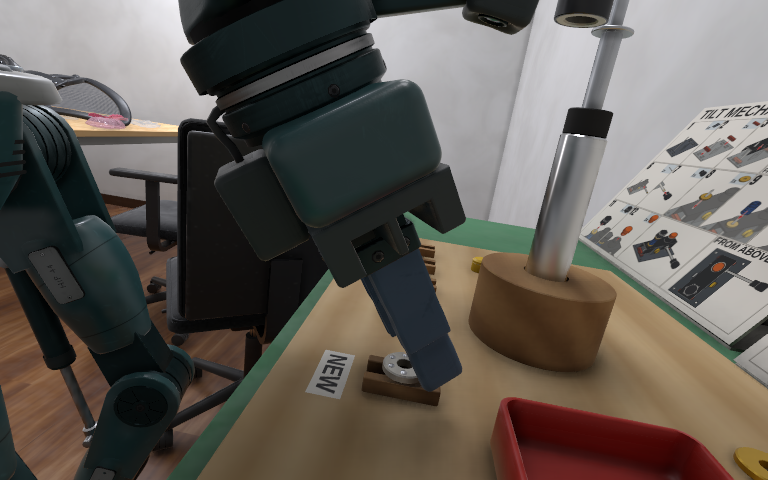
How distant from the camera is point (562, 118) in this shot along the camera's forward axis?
5.346 feet

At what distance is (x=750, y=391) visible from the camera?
0.258 m

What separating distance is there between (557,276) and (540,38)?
8.084 ft

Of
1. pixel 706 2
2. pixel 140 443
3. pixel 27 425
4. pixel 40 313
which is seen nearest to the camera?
pixel 40 313

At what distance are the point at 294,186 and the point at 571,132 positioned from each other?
20.5 centimetres

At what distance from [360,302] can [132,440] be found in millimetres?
552

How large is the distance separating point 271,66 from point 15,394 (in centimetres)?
160.4

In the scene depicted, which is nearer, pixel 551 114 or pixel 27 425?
pixel 27 425

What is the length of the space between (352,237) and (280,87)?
2.05 inches

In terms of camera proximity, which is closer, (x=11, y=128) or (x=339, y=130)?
(x=339, y=130)

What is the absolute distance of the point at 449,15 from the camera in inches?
101.96

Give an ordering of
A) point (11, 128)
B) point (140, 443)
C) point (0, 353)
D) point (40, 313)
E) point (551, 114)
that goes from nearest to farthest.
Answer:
point (11, 128), point (40, 313), point (140, 443), point (0, 353), point (551, 114)

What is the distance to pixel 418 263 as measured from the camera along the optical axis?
5.88 inches

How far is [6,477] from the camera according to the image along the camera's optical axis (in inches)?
13.79

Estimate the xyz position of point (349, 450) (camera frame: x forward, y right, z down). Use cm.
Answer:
(16.3, -1.5, 8.9)

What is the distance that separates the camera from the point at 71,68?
298.1 centimetres

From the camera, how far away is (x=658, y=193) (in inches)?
24.36

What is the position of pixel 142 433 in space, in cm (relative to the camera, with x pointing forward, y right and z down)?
(60.6, -37.8, 30.3)

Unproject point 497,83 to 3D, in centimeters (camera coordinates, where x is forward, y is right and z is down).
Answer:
(266.3, 78.0, -107.6)

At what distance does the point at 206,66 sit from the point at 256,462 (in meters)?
0.143

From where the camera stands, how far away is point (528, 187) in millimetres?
1965

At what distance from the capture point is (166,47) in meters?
2.858

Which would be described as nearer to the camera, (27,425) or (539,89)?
(27,425)
